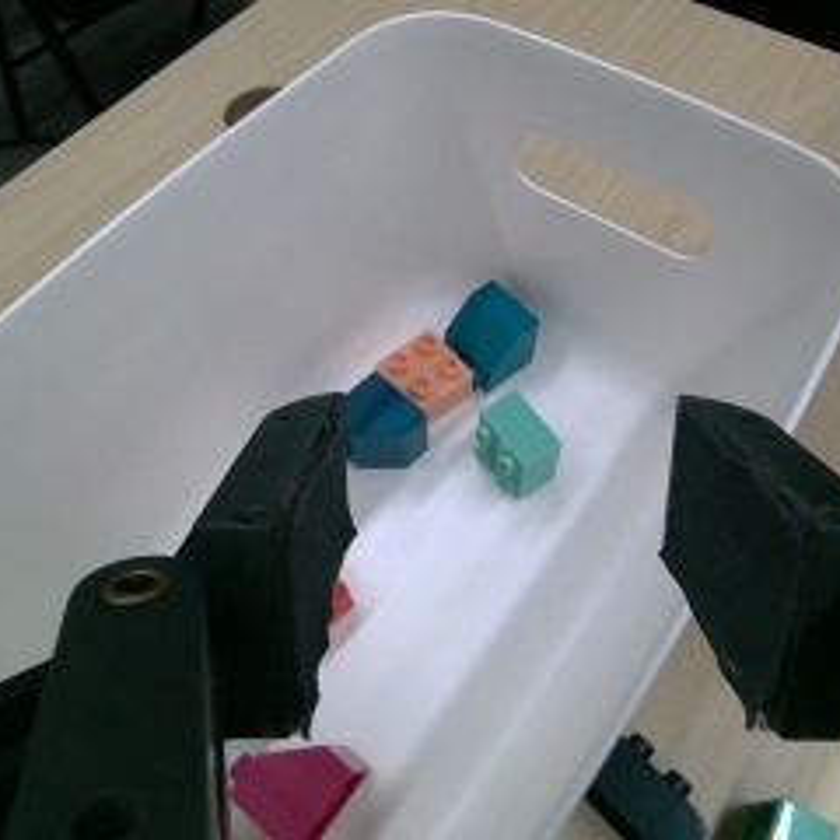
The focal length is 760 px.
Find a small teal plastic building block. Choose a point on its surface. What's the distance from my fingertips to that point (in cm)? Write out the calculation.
Where the fingertips would meet: at (512, 470), depth ≈ 11.4 cm
Small teal plastic building block: at (516, 446), depth ≈ 30.3 cm
Forward = object depth − fingertip depth = 30.3 − 11.4 = 18.9 cm
Right of the fingertips ≈ 1.8 cm
Down from the fingertips ≈ 0.3 cm
Straight-line distance = √(forward² + right² + down²) = √(18.9² + 1.8² + 0.3²) = 19.0 cm
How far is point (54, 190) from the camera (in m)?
0.438
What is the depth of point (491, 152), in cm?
30.2
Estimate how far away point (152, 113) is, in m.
0.470
